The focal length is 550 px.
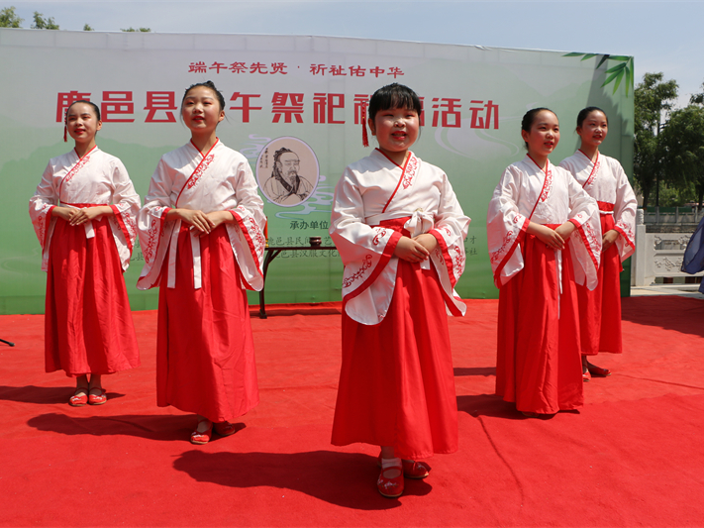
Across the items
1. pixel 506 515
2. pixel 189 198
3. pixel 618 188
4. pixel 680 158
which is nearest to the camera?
pixel 506 515

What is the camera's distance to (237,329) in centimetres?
252

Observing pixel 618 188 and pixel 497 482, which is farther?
pixel 618 188

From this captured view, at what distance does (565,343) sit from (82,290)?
268 centimetres

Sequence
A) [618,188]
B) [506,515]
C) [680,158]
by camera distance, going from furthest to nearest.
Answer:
1. [680,158]
2. [618,188]
3. [506,515]

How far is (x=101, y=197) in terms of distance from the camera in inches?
126

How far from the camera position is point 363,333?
196 centimetres

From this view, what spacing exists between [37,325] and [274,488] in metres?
4.76

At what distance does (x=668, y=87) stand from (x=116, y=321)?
964 inches

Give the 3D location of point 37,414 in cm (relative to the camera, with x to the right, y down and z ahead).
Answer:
(-166, 79, 289)

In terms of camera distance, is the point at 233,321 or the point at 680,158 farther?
the point at 680,158

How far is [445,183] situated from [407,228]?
0.93 ft

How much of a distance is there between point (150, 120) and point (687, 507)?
6.20 metres

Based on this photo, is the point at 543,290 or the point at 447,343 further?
the point at 543,290

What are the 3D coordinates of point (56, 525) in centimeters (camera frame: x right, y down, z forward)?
(-94, 83, 174)

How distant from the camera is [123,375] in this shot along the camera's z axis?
12.2 feet

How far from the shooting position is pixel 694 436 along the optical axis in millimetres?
2496

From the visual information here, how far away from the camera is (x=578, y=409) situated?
2.86 meters

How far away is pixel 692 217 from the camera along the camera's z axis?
19.9 meters

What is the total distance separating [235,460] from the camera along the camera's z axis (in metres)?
2.26

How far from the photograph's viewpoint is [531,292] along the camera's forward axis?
2.80 metres

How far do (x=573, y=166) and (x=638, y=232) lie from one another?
208 inches

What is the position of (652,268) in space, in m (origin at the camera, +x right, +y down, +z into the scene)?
(4.58, 0.08, 8.35)
